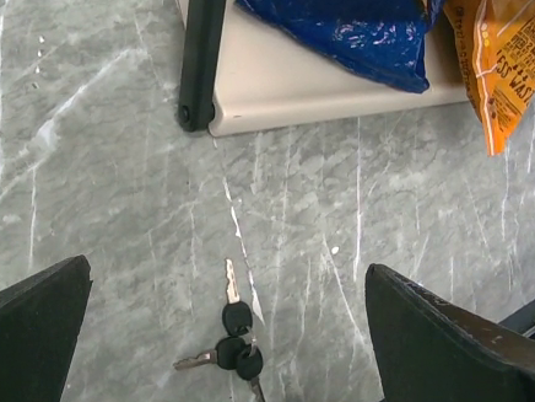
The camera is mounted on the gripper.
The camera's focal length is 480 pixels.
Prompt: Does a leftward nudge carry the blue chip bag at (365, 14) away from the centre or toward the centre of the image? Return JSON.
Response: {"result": "toward the centre"}

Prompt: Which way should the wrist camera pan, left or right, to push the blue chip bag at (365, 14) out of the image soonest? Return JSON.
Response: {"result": "left"}

